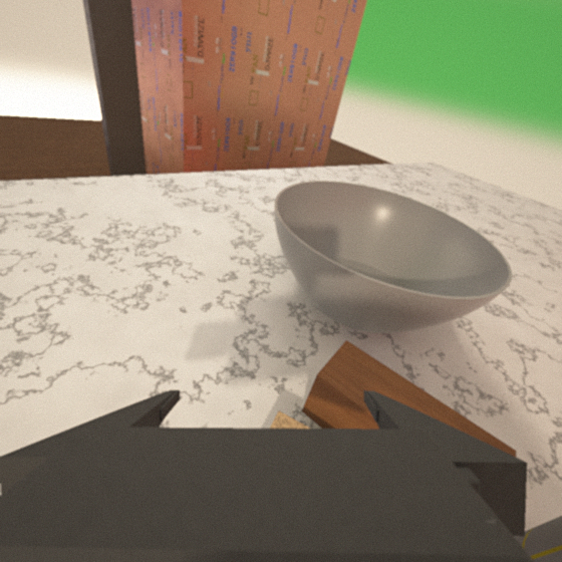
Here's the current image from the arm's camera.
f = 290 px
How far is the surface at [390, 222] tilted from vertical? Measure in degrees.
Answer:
approximately 26 degrees
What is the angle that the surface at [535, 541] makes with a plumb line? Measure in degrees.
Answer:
approximately 0 degrees
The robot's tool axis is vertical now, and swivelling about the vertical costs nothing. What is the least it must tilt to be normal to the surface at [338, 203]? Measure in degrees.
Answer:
approximately 68 degrees
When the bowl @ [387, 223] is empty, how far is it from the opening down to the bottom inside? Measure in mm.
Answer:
approximately 92 millimetres
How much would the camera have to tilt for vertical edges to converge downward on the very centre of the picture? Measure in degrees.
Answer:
approximately 54 degrees
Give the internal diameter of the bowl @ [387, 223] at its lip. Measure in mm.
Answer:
approximately 238 millimetres
